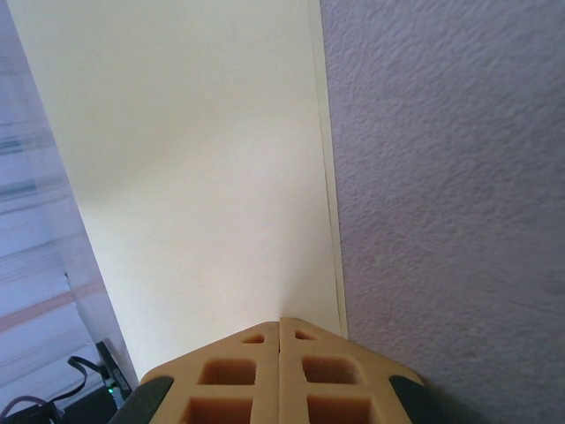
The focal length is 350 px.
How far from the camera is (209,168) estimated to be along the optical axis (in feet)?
0.293

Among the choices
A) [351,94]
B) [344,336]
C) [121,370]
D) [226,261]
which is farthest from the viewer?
[121,370]

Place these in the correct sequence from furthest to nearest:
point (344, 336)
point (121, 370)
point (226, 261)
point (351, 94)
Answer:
point (121, 370) → point (226, 261) → point (344, 336) → point (351, 94)

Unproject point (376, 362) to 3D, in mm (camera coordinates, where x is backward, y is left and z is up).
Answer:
(-68, -19, -30)

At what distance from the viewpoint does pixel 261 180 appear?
76 millimetres

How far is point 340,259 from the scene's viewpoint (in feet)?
0.227

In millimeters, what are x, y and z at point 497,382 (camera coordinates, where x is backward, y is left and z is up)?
(-52, -33, -26)

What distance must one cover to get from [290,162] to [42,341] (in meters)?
0.789

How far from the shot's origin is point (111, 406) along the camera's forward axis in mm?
412

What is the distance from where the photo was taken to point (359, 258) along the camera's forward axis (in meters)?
0.065

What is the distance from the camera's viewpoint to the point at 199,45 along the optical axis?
76 mm

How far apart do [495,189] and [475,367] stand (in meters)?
0.029

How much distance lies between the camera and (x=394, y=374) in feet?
0.209

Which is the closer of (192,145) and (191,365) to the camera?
(191,365)

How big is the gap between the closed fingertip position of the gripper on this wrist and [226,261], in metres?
0.026

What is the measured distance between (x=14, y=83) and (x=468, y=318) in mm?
446

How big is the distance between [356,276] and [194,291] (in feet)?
0.242

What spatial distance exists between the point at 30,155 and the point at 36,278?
0.268 meters

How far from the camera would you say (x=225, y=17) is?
6.8 centimetres

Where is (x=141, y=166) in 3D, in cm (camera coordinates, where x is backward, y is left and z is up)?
(-11.8, 4.7, 1.5)

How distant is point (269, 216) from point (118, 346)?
39.3cm

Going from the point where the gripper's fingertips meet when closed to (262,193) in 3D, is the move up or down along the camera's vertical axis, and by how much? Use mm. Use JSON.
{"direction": "up", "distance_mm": 38}

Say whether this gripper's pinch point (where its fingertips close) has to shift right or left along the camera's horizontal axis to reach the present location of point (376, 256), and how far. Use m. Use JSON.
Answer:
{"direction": "right", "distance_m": 0.016}

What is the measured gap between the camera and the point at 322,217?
0.222 feet

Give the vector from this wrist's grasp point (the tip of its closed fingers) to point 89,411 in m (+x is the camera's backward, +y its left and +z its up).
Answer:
(-0.309, 0.224, -0.201)

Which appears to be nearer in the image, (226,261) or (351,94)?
(351,94)

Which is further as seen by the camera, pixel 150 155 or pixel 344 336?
pixel 150 155
